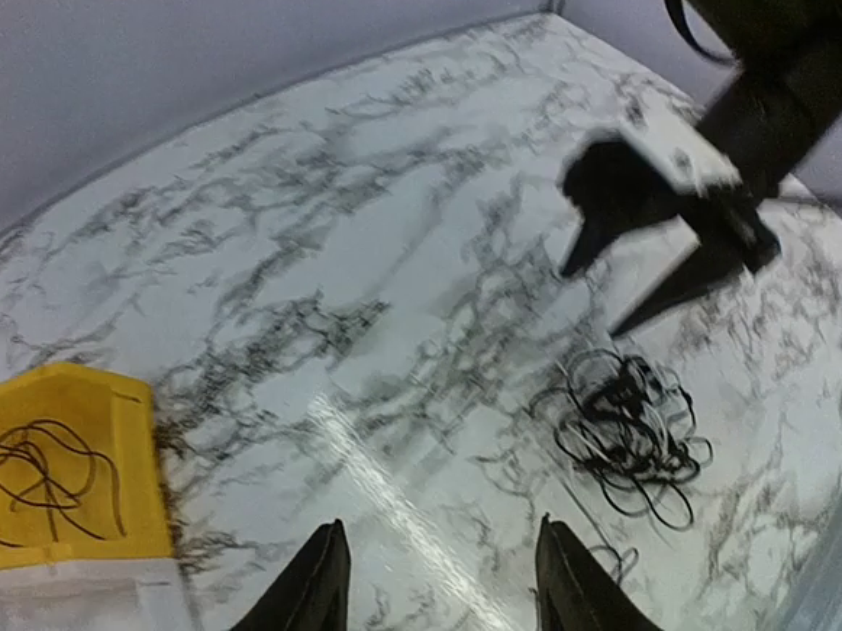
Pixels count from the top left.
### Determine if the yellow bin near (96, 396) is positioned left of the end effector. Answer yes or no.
yes

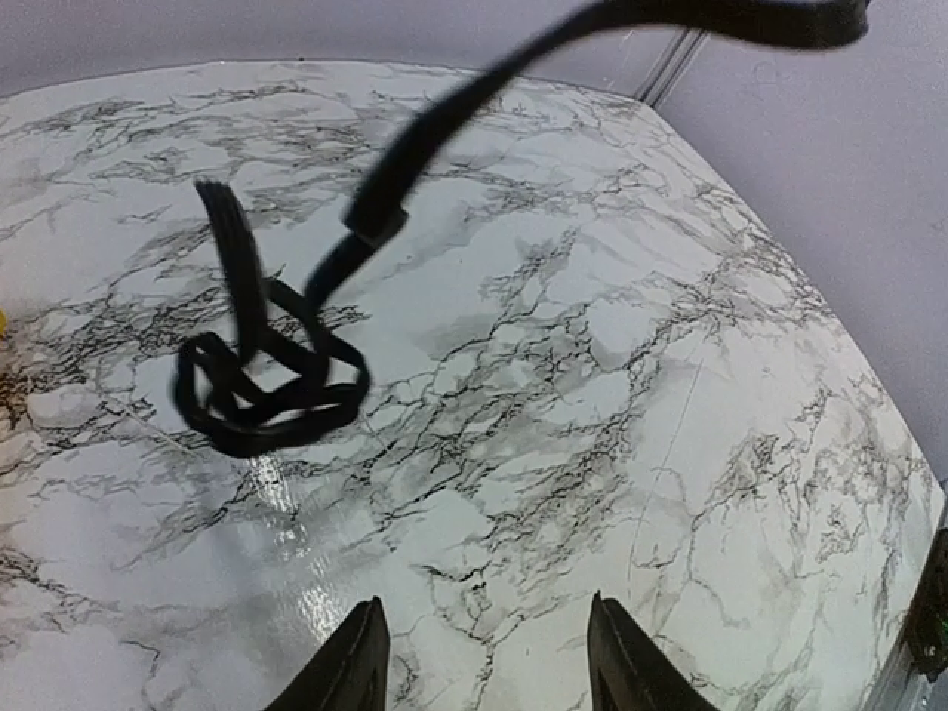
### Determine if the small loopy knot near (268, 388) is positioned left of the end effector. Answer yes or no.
yes

